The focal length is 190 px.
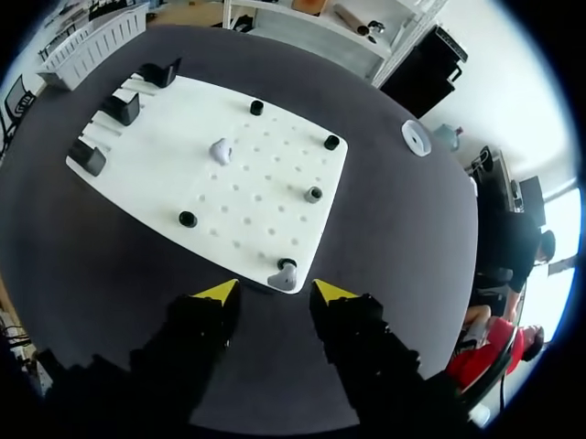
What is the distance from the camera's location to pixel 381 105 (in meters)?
0.24

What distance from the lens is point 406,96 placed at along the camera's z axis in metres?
1.01

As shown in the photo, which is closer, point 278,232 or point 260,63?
point 278,232

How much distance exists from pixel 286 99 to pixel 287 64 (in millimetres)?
83

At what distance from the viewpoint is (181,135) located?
0.492 ft

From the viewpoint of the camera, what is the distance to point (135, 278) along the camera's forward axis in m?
0.12

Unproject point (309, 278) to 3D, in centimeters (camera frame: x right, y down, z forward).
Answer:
(2.3, 5.4, 15.4)

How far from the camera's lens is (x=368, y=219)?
0.18 m

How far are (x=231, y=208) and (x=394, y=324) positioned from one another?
20.8 cm

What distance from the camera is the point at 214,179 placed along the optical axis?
149 millimetres

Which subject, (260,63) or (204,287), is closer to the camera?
(204,287)

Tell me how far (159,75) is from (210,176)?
0.463 ft

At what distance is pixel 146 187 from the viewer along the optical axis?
133 millimetres

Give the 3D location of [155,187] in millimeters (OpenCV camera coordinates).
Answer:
(-105, -22, 135)

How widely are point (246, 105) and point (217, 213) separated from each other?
115mm

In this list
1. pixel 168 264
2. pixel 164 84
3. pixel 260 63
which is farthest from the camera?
pixel 260 63

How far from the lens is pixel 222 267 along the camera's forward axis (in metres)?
0.14
